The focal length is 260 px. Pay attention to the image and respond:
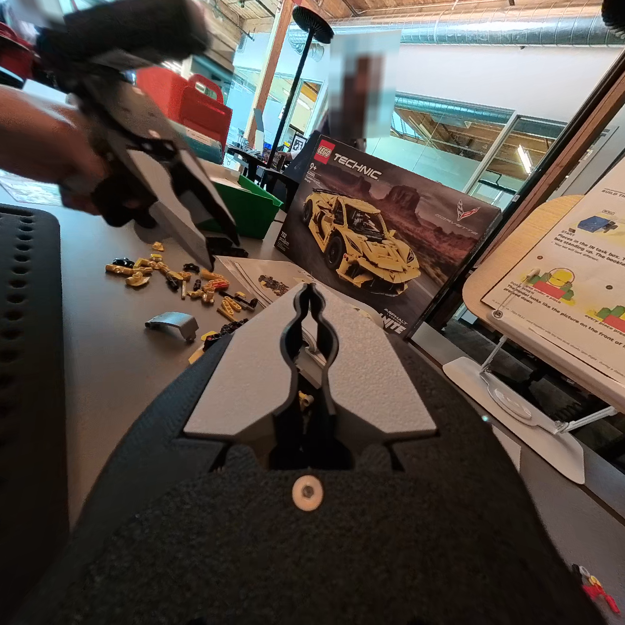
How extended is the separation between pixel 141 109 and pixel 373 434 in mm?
298

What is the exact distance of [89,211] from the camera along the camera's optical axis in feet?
0.799

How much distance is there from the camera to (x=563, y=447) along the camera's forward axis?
41.7 cm

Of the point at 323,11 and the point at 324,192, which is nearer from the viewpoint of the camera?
the point at 324,192

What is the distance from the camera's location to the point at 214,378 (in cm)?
7.8

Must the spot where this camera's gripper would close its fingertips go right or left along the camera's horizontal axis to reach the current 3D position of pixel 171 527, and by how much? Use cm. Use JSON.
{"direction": "left", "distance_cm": 2.3}

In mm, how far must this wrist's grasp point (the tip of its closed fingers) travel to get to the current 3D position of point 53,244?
306

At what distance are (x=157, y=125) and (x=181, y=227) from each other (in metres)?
0.098

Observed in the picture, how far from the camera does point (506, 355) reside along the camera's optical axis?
2.973 meters

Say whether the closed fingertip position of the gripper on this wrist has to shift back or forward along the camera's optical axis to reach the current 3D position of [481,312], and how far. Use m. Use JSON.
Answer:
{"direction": "forward", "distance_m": 0.269}

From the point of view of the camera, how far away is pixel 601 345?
33.6cm

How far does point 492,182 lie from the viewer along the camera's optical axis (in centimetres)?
358.8

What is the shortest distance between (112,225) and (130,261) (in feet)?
0.390

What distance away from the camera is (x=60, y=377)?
0.587 ft

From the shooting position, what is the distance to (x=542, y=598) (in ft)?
0.125

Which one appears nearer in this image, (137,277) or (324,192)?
(137,277)

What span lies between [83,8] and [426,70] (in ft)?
17.115

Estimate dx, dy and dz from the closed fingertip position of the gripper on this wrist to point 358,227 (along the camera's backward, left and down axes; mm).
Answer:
(-364, -91, -152)

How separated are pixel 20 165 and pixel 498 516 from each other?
0.333 metres

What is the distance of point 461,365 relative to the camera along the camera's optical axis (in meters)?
0.524

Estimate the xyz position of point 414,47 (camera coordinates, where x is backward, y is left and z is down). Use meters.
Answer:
(-3.887, -1.513, -3.930)

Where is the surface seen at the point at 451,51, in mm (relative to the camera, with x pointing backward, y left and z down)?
(-3543, -1876, -3525)

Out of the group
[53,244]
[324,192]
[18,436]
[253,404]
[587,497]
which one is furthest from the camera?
[324,192]

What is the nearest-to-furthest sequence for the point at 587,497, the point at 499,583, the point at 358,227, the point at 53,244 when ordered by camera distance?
the point at 499,583 < the point at 53,244 < the point at 587,497 < the point at 358,227

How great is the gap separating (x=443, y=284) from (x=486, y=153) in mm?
4055

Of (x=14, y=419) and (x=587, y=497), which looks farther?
(x=587, y=497)

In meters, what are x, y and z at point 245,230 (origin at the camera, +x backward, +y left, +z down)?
(-0.615, 0.156, -0.191)
